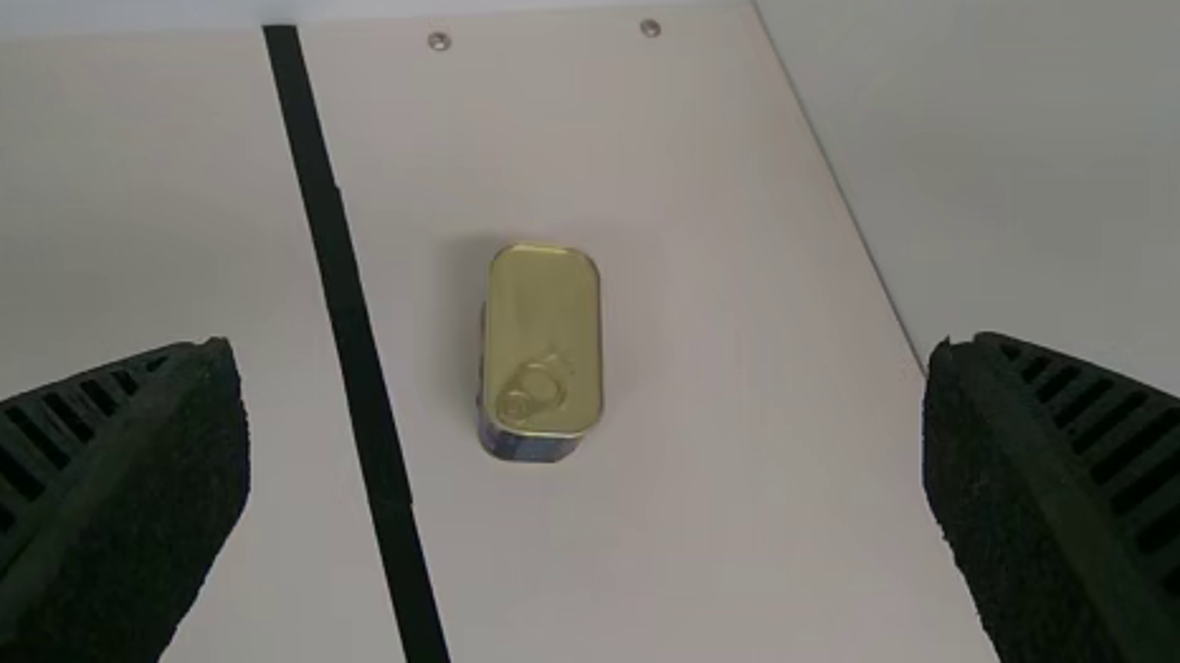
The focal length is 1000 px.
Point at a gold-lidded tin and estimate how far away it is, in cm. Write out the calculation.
Position in the image: (540, 401)
Edges: (540, 244), (540, 461)
Size in the image = 461 - 244 = 217 px
Physical size ≈ 10.7 cm
Distance = focal length × physical size / size in the image = 1000 × 10.7 / 217 = 49.3 cm
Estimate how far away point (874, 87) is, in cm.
59.7
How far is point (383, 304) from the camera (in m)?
0.512
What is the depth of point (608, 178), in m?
0.591
